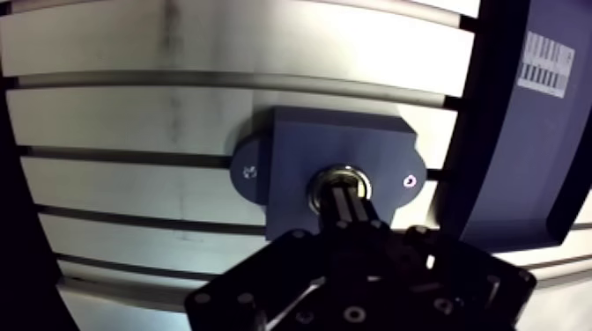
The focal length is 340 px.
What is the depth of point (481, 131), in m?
0.18
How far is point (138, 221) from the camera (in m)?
0.22
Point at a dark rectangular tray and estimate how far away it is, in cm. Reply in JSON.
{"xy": [520, 150], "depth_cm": 19.3}
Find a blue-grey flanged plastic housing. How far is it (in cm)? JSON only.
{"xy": [330, 141], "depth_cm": 16.5}
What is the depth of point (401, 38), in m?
0.16
